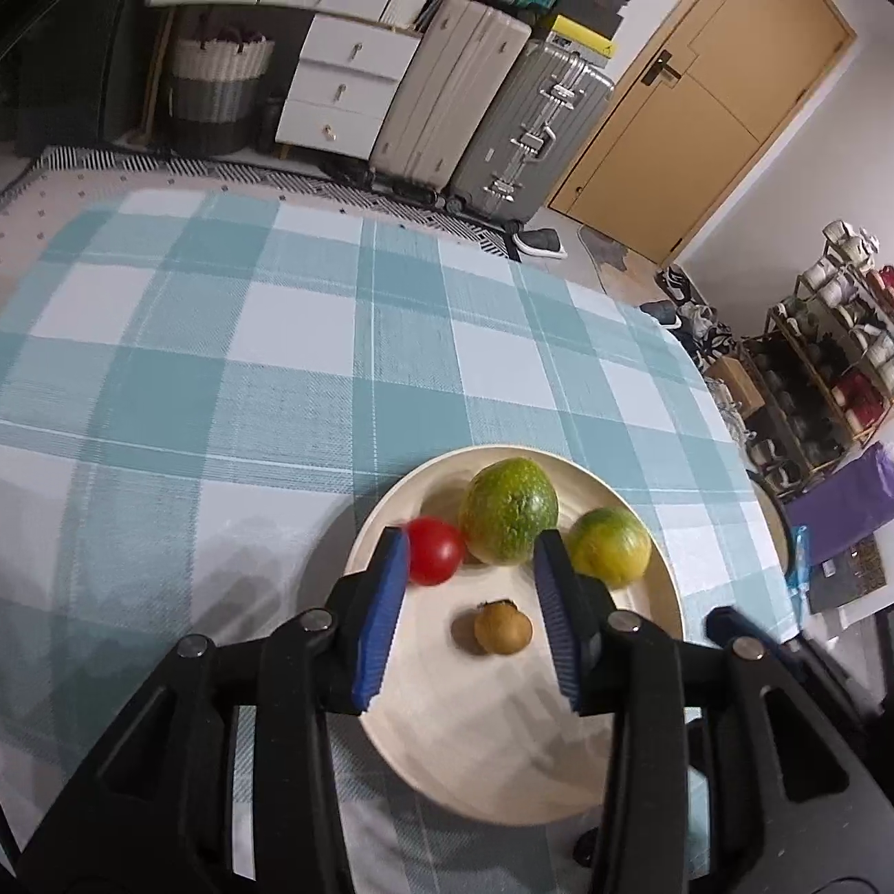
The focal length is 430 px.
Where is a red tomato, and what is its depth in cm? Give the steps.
Position in the image: (436, 544)
Edge pixels: (432, 517), (439, 582)
Span in the image = √((439 - 432)² + (582 - 517)²) = 65 px
True span ≈ 2.9 cm
Depth = focal length × true span / span in the image = 430 × 2.9 / 65 = 19.2 cm
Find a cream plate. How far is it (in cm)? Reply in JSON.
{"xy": [482, 734], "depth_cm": 15.9}
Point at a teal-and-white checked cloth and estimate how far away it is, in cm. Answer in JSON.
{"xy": [188, 408], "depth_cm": 18.5}
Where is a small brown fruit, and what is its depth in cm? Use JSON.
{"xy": [501, 628], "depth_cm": 17.1}
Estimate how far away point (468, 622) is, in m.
0.189
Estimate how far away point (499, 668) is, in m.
0.182
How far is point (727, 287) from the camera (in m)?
1.929
